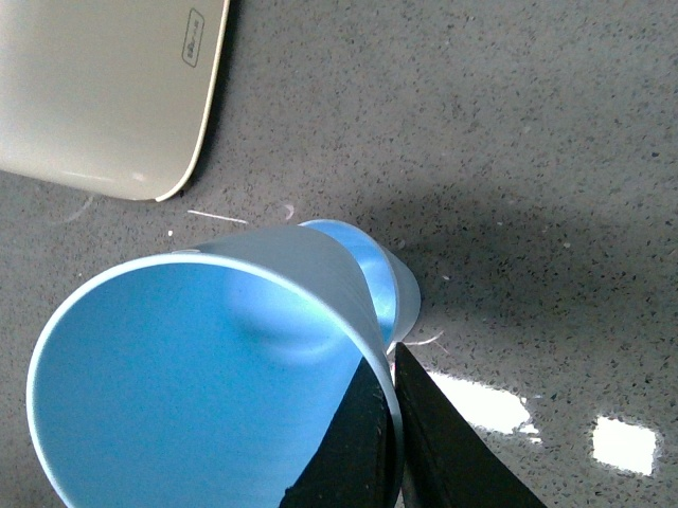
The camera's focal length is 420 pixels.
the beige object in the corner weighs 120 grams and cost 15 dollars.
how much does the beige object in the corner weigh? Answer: 120 grams
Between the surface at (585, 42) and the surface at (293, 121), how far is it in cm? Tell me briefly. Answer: Roughly 18.8 centimeters.
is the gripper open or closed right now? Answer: it looks closed, with its black fingers pinching the wall of the nearer cup.
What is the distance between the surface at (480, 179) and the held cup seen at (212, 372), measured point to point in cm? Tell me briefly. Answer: Around 18.4 centimeters.
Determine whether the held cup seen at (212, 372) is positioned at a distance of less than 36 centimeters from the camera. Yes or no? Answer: yes
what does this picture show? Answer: a black gripper holds a blue cup above a speckled grey surface, with another blue cup behind it and a smooth beige object in the top left corner.
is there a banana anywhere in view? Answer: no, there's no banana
